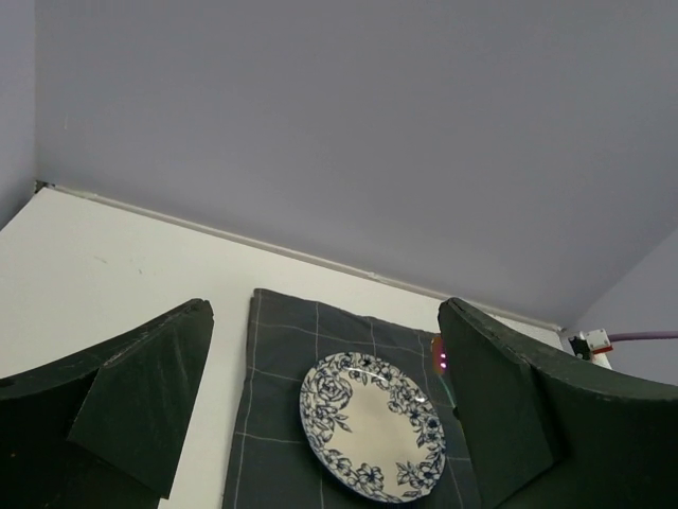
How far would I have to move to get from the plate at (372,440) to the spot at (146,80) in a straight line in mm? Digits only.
599

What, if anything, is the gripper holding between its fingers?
Nothing appears to be held.

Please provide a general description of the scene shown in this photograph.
The photograph shows a white surface set against plain grey walls, with a dark cloth bearing a pattern of thin light lines laid upon it. A floral-patterned piece of tableware rests on the cloth between two dark gripper fingers. A small reddish object is partly visible beside the right finger, and a purple cable or rod extends in from the right edge.

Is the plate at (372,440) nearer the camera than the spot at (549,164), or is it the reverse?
plate at (372,440)

